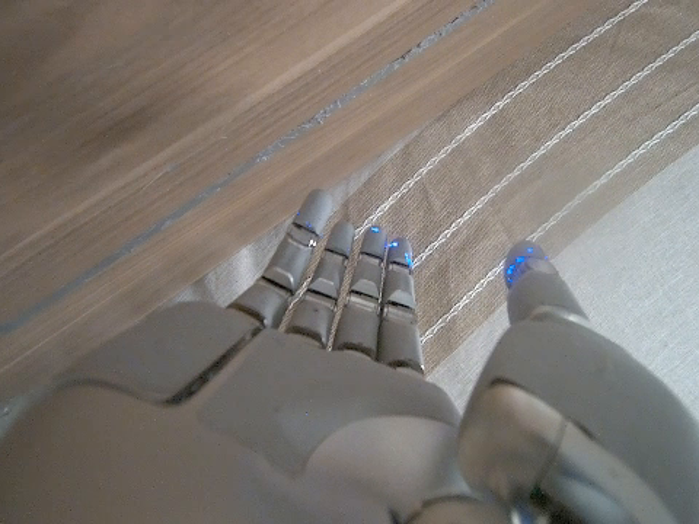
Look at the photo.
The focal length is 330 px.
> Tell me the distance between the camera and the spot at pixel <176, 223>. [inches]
13.6 inches
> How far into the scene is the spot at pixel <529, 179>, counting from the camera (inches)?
21.8 inches
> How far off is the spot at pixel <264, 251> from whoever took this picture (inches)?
22.7 inches
